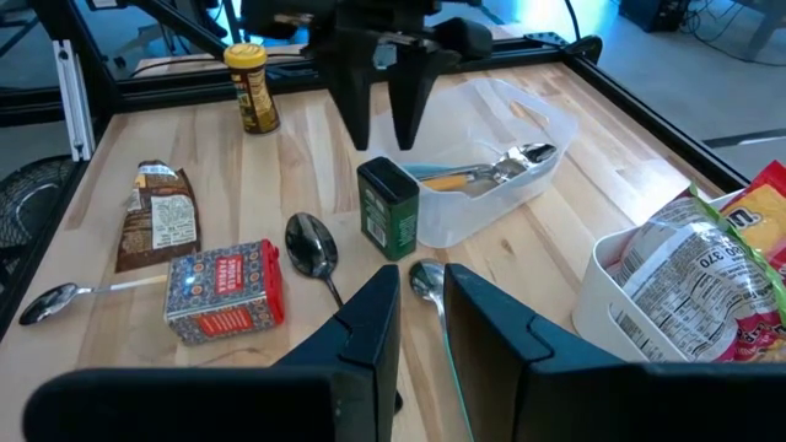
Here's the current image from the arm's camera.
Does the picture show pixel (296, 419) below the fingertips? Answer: yes
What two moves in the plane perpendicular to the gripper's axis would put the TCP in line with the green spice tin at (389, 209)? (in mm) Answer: left: 12 millimetres, then down: 54 millimetres
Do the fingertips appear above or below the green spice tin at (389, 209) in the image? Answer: below
